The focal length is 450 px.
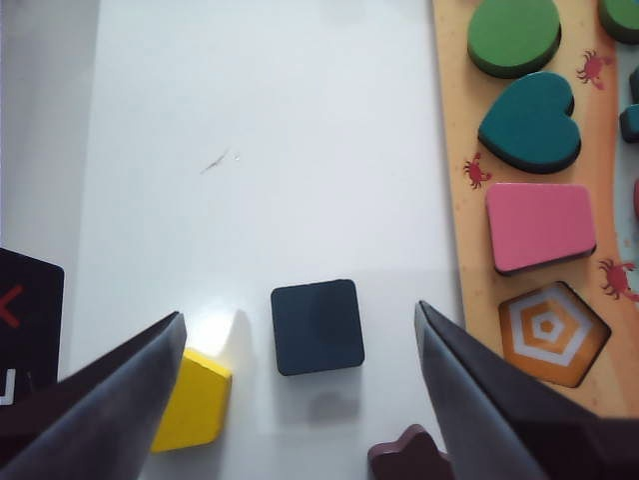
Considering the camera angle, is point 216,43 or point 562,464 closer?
point 562,464

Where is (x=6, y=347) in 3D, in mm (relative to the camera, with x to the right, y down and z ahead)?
(-144, 49, 205)

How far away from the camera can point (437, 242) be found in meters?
0.17

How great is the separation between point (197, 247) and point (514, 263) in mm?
115

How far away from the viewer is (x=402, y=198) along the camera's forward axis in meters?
0.18

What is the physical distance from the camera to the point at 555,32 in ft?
0.53

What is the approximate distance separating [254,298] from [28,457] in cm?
10.3

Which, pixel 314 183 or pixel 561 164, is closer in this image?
pixel 561 164

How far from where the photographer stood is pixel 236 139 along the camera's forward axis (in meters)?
0.18

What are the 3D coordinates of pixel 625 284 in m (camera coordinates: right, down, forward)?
(0.098, 0.015, 0.149)

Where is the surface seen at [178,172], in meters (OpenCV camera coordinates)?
(-0.058, -0.026, 0.179)

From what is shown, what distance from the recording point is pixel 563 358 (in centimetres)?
15.5

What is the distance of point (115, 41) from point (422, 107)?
130 mm

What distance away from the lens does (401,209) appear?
0.17m

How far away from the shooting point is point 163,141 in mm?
181

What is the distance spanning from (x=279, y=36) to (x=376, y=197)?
0.08 metres

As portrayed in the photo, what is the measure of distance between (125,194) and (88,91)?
0.05 m

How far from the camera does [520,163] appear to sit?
16.0 cm

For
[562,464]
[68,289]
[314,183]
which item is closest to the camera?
[562,464]

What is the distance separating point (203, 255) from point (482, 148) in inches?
4.43

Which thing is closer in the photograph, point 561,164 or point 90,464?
point 90,464

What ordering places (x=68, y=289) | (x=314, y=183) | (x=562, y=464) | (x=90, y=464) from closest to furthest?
1. (x=562, y=464)
2. (x=90, y=464)
3. (x=314, y=183)
4. (x=68, y=289)

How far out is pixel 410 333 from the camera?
0.549 feet
